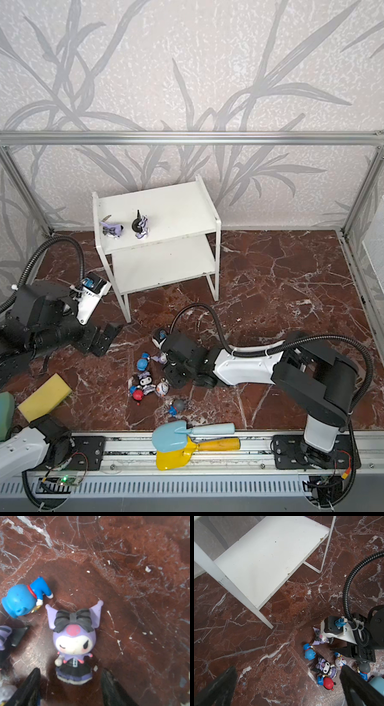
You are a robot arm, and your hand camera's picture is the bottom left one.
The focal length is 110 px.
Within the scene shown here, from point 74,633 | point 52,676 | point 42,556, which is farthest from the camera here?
point 42,556

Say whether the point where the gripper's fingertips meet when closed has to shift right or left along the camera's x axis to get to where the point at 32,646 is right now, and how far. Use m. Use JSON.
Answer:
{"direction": "left", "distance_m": 0.043}

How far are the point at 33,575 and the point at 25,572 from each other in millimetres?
11

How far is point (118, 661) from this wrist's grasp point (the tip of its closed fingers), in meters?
0.051

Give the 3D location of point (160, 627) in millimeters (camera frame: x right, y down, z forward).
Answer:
(63, 16, 126)

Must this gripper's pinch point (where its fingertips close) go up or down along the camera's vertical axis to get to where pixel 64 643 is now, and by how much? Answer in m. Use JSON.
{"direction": "up", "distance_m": 0.027}

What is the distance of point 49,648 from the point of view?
10.5cm

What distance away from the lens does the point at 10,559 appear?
0.378ft

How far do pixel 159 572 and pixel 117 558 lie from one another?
4.6 cm

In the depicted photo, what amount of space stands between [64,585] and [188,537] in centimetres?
14.7

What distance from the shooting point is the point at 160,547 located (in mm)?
143

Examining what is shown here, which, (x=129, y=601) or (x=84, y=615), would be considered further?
(x=129, y=601)

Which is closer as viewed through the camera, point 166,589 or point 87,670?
point 87,670

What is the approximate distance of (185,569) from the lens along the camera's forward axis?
0.142 metres

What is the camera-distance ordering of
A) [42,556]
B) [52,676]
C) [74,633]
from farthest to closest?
[42,556]
[52,676]
[74,633]

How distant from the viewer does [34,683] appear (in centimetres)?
6.8

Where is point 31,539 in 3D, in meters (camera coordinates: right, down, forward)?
(-0.082, -0.086, 0.123)

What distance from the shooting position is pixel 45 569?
0.393 feet

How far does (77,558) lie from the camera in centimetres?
12.7

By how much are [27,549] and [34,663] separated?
12.9 cm

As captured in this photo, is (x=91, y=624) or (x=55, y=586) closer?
(x=91, y=624)

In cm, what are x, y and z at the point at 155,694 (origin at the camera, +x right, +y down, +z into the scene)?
(5.4, 7.2, 11.5)

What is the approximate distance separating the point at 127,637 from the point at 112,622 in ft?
0.066

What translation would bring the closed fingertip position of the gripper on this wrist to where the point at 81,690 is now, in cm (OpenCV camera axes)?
(1.0, 2.2, 1.3)

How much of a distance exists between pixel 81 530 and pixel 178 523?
0.111 meters

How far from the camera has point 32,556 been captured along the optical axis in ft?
0.393

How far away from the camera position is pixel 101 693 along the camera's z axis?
10.7 cm
